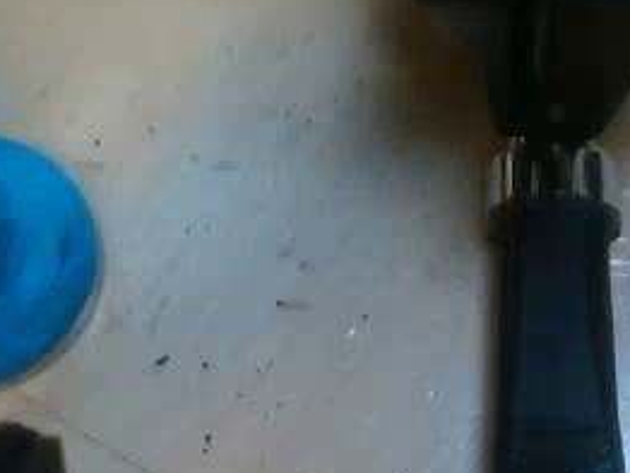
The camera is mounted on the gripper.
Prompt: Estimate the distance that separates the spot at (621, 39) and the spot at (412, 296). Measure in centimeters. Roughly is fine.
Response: 9 cm

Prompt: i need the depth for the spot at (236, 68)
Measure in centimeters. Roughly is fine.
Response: 31 cm

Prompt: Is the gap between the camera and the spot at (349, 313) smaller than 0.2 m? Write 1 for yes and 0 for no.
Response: 0

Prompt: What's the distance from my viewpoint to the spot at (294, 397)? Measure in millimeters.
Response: 285 mm

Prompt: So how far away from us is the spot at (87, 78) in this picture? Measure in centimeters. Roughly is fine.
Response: 31 cm

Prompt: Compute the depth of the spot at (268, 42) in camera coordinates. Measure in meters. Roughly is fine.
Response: 0.31 m

